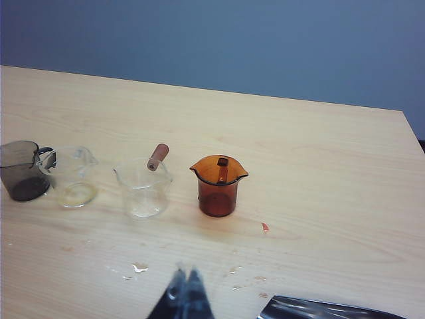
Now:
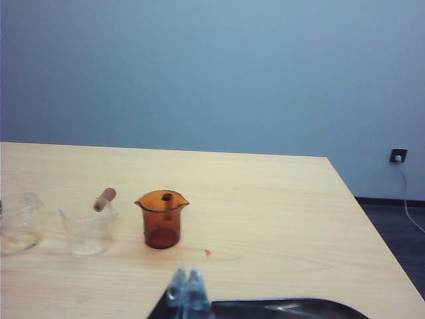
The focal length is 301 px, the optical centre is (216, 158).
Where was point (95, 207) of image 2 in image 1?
[149, 166]
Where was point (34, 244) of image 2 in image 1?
[91, 200]
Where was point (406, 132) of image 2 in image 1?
out of view
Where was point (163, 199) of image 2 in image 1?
[218, 164]
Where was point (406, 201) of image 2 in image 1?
out of view
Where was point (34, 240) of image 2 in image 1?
[91, 195]
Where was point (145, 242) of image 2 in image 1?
[200, 208]
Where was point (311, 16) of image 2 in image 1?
out of view
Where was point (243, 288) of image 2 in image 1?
[304, 275]
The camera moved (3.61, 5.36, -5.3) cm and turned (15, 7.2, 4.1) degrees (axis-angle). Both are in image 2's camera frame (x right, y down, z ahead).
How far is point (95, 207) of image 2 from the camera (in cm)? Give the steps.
Same point in image 1: (149, 166)
Lens distortion: small
With the camera's turn undone = (149, 166) rotated by (-15, -7.2, -4.1) degrees = (107, 256)
Disparity in y = 256 - 207 = 49 px
Pixels from centre = 256 - 158 = 98 px
Depth = (focal length * move down - pixels from centre * move ahead) / disparity = (301 * 5.36 - 98 * (-5.3)) / 49 = (1613.36 - (-519.4)) / 49 = 2132.76 / 49 = 43.5 cm
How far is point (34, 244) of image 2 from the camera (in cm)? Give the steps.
Same point in image 1: (91, 200)
Lens distortion: small
With the camera's turn undone = (91, 200) rotated by (-15, -7.2, -4.1) degrees = (38, 303)
Disparity in y = 303 - 244 = 59 px
Pixels from centre = 303 - 158 = 145 px
Depth = (focal length * move down - pixels from centre * move ahead) / disparity = (301 * 5.36 - 145 * (-5.3)) / 59 = (1613.36 - (-768.5)) / 59 = 2381.86 / 59 = 40.4 cm
